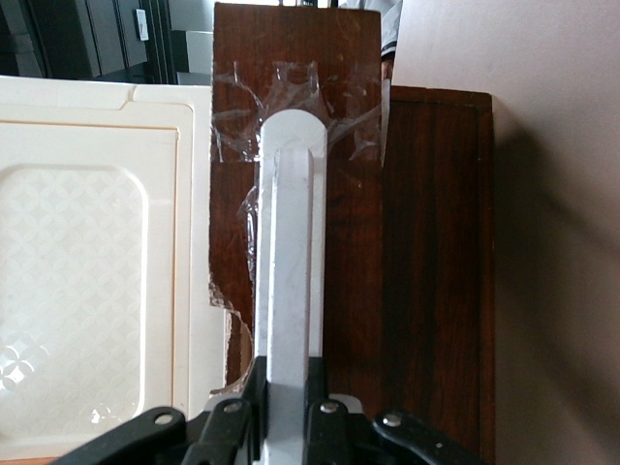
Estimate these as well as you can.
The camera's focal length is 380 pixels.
The surface at (x=408, y=377) appears at a camera distance of twenty-nine centimetres.
Comparing the surface at (x=54, y=290) and the surface at (x=332, y=406), the more distant object is the surface at (x=54, y=290).
Comparing the surface at (x=282, y=92) and the surface at (x=42, y=346), the smaller distance from the camera belongs to the surface at (x=282, y=92).
The surface at (x=542, y=205) has a depth from the camera of twenty-five centimetres.
